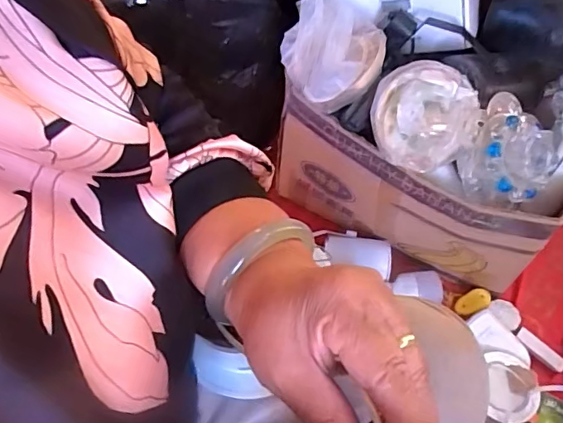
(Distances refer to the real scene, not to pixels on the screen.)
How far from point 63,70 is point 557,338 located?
864mm

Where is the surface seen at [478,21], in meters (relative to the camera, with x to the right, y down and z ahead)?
(0.292, -0.280, 0.736)

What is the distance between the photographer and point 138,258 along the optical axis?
254 millimetres

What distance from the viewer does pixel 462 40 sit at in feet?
2.28

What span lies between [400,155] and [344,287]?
18.31 inches

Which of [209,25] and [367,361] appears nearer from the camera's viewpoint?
[367,361]

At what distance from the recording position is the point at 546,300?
880mm

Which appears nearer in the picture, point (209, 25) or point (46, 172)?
point (46, 172)

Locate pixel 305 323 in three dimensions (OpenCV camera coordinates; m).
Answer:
(0.011, 0.049, 0.223)

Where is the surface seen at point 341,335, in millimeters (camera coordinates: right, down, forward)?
(25, 52, 211)

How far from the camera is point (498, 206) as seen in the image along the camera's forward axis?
646 millimetres

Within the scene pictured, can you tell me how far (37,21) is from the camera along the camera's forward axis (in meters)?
0.18

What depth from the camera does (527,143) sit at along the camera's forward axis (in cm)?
62.6

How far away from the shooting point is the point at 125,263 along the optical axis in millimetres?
251

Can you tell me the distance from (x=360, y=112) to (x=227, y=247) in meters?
0.44

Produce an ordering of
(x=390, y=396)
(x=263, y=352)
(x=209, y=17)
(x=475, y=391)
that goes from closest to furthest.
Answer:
(x=390, y=396) < (x=263, y=352) < (x=475, y=391) < (x=209, y=17)

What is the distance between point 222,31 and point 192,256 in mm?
664

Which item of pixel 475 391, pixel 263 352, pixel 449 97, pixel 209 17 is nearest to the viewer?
pixel 263 352

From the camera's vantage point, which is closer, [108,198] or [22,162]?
[22,162]

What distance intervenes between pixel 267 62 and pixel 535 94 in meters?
0.44

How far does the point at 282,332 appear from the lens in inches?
9.02

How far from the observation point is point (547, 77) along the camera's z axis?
0.73m

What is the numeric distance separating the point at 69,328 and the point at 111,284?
0.092 feet
